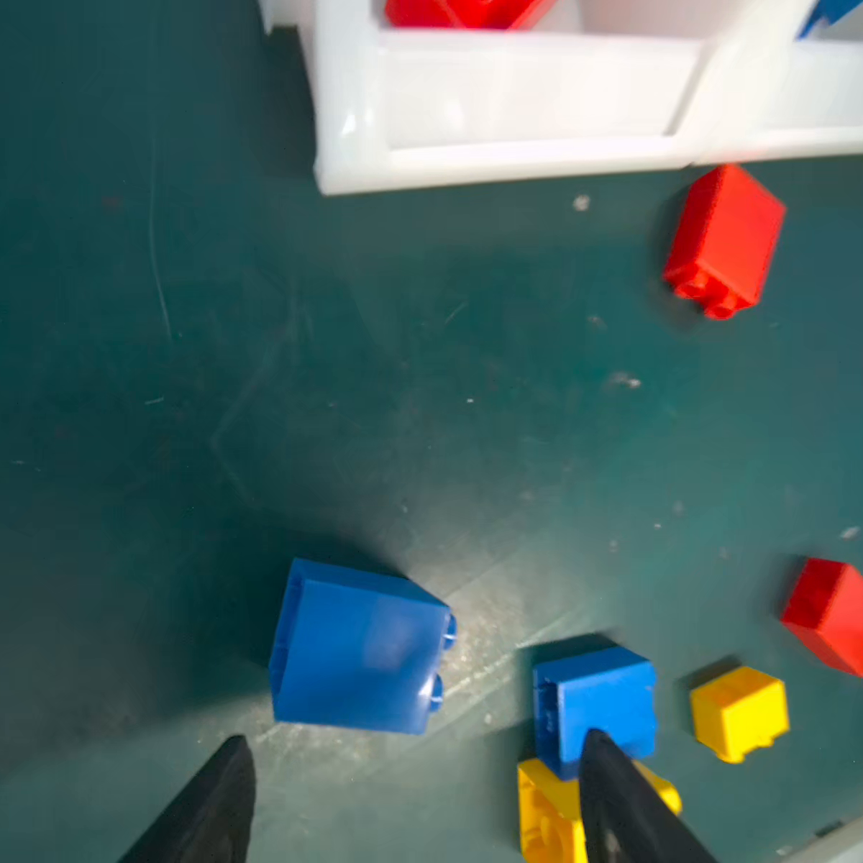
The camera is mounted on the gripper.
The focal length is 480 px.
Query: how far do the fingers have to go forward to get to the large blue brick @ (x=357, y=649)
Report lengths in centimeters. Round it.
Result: About 3 centimeters along the axis.
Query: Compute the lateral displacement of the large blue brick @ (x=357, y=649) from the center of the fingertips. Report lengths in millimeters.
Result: My estimate is 13 millimeters to the left.
